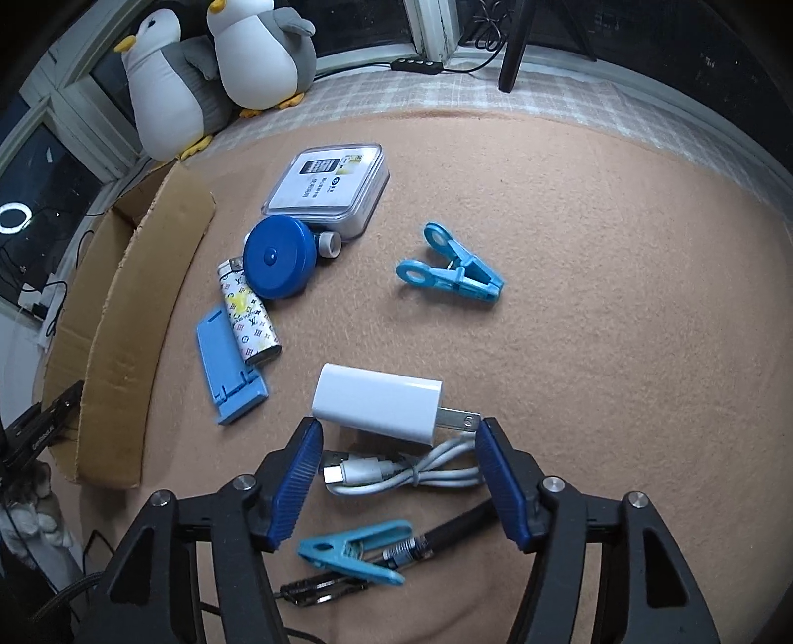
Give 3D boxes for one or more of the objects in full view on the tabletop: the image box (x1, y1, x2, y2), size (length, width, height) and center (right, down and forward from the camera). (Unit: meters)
- blue tape measure: [243, 215, 317, 300], [0.049, 0.044, 0.029], [-0.068, -0.036, 0.169] m

